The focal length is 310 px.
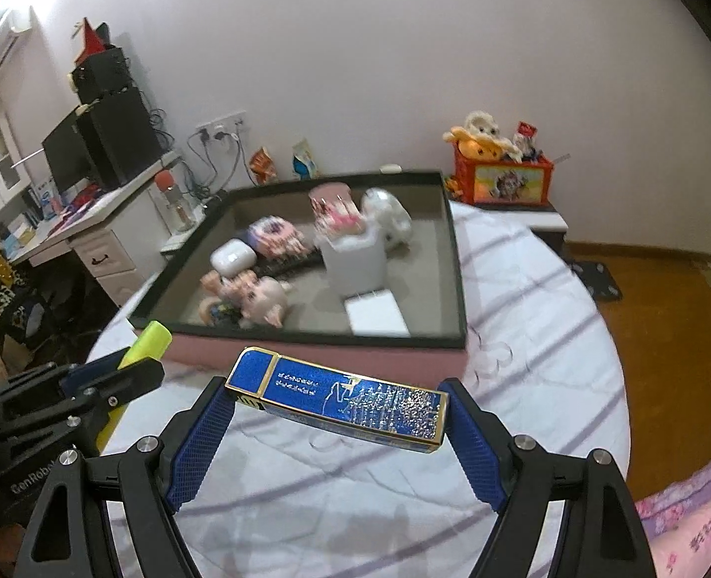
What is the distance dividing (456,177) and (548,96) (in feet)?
1.77

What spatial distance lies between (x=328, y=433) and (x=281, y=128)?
1.16 metres

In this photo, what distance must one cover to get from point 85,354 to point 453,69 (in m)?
2.30

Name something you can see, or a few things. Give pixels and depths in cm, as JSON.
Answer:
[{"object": "red toy box", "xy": [503, 180], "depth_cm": 87.6}, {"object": "white container", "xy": [353, 259], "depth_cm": 25.0}, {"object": "highlighter", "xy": [149, 342], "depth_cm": 14.7}, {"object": "white striped quilt", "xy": [538, 310], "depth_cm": 23.2}]

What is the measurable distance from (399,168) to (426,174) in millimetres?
779

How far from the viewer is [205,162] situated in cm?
114.6

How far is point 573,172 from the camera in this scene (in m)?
1.01

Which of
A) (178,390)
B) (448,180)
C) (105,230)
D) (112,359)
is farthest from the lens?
(448,180)

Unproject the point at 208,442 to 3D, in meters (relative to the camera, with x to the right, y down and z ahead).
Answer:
(-0.047, 0.049, 0.081)

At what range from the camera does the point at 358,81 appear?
3.006 feet

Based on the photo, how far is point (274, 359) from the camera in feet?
0.35

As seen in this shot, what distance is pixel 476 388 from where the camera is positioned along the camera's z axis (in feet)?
0.64

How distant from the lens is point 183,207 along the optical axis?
1.03m

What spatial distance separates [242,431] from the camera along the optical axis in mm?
197

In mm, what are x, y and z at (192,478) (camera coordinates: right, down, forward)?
(-47, 55, 67)

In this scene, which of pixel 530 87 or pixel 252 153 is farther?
pixel 252 153

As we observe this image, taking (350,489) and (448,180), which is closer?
(350,489)

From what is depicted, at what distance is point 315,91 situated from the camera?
95.1cm
